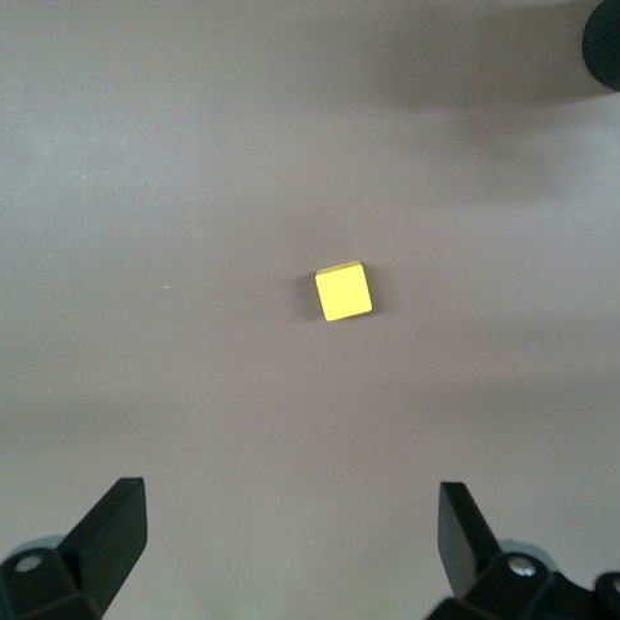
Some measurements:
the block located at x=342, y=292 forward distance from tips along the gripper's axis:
0.36 m
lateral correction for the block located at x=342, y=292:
right
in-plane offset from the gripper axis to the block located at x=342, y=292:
right: 0.03 m and up: 0.04 m
